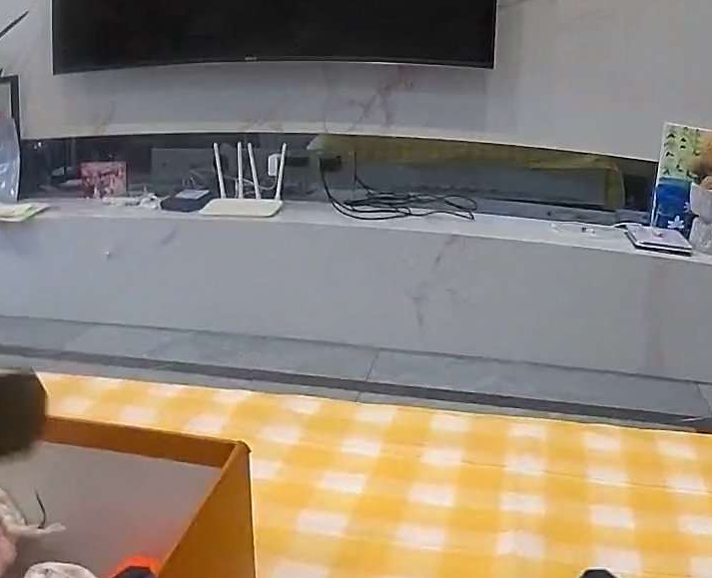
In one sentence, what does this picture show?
It shows a living-room area with a checked cloth and an open box in front, and a pale ledge holding a router and cables below a wall-mounted screen.
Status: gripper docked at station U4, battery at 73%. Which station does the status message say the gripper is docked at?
The gripper is docked at station U4.
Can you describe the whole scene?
A yellow and white checked cloth covers the surface in the foreground, with an orange-brown box holding some items at the lower left. Behind it, a long pale ledge with faint marbling holds a white router with upright antennas, dark cables and various small objects. A dark screen is mounted on the wall above.
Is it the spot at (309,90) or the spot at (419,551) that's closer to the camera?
the spot at (419,551)
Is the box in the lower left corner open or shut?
It is open.
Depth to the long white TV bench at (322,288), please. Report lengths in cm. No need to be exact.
182 centimeters
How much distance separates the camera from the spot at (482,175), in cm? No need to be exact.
194 centimeters
